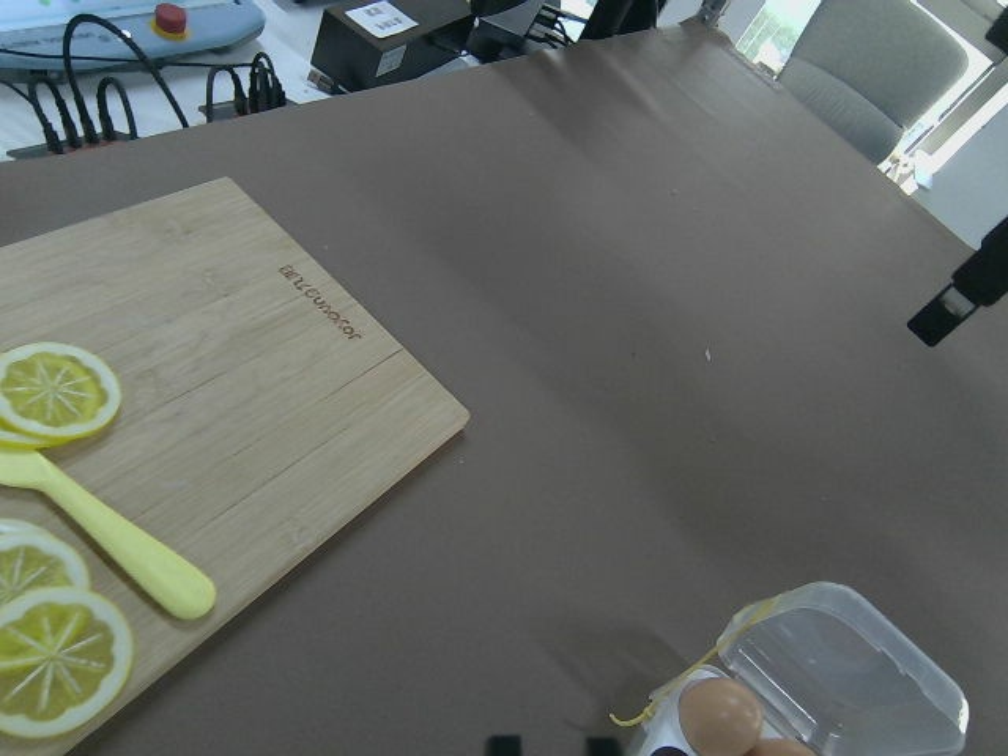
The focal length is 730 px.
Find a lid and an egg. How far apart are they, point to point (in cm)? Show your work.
Lid: pixel (841, 681), depth ≈ 38.8 cm
Egg: pixel (718, 709), depth ≈ 38.4 cm
Difference across the image ≈ 6.8 cm
Depth difference = 38.8 − 38.4 = 0.4 cm
Distance = √(difference across the image² + depth difference²) = √(6.8² + 0.4²) = 6.8 cm
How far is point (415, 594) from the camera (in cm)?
40.6
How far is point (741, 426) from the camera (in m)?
0.621
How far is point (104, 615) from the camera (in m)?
0.310
